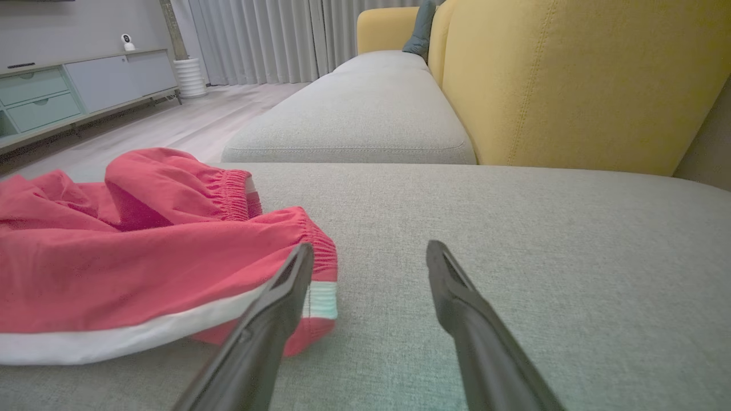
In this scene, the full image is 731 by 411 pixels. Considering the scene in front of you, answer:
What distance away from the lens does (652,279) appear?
7.38 inches

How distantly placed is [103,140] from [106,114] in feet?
1.196

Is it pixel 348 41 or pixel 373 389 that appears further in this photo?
pixel 348 41

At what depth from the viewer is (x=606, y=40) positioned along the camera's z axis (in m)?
0.358

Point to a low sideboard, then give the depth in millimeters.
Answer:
(85, 85), 1829 millimeters

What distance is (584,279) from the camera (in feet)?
0.621

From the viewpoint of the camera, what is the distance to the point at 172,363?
155mm

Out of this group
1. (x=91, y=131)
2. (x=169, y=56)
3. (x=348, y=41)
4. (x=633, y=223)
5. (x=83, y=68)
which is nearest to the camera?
(x=633, y=223)

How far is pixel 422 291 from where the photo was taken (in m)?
0.185

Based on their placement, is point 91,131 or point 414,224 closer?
point 414,224

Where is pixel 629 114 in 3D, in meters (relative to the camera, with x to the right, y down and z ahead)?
(0.387, -0.168, 0.399)

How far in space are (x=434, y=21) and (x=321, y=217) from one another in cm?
197.5

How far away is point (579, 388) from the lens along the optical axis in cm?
13.6

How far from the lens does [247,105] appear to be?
8.223ft

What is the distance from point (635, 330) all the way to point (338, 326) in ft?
0.570

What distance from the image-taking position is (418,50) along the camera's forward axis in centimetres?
200.7

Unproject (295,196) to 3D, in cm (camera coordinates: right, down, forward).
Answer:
(-7.4, -3.3, 29.5)

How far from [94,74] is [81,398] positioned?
2.733m
